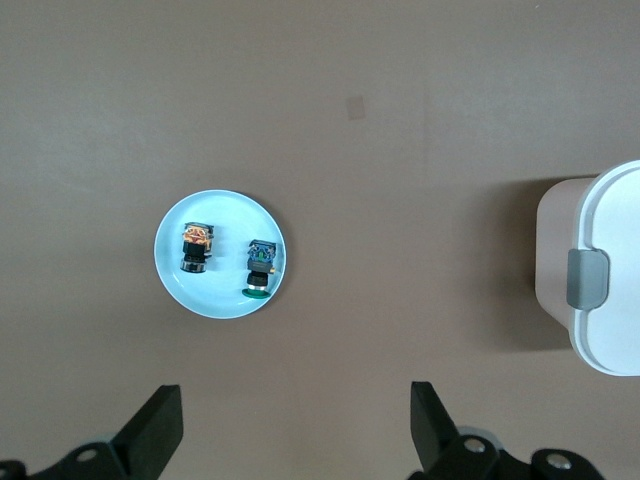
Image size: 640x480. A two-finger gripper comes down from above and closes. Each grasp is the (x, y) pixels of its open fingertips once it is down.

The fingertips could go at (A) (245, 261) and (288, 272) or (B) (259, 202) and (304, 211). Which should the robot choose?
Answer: A

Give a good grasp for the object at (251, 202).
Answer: [[239, 276], [267, 309]]

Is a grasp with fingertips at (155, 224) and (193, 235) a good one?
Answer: No

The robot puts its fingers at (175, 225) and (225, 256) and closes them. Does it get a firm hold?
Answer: Yes

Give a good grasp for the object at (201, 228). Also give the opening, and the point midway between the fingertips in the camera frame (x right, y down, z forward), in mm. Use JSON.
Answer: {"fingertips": [[181, 242], [220, 249]], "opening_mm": 55, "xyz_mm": [-173, 3, 548]}

